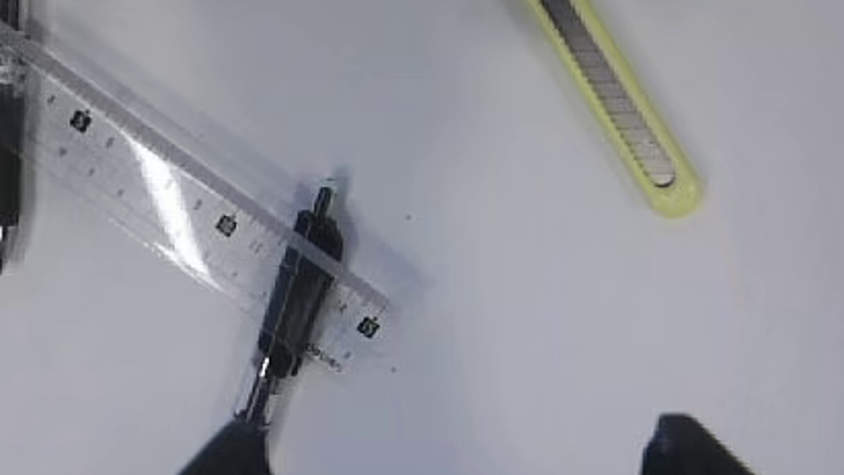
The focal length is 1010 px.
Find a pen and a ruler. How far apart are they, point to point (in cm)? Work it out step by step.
Pen: pixel (5, 126), depth ≈ 28.8 cm
Ruler: pixel (95, 136), depth ≈ 28.6 cm
Gap across the image ≈ 2.6 cm
Depth gap = 28.8 − 28.6 = 0.2 cm
Straight-line distance = √(gap across the image² + depth gap²) = √(2.6² + 0.2²) = 2.6 cm
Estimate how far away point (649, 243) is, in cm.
28.9
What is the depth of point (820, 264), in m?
0.286
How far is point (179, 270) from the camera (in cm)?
30.4
